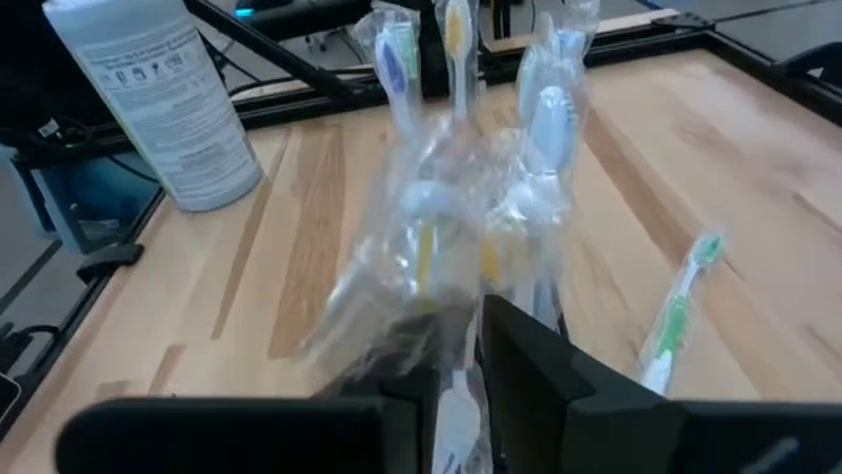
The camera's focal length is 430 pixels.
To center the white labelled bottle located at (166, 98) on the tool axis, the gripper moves 25.1 centimetres to the left and 4.0 centimetres up.
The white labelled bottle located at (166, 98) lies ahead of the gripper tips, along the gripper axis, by 32.3 centimetres.
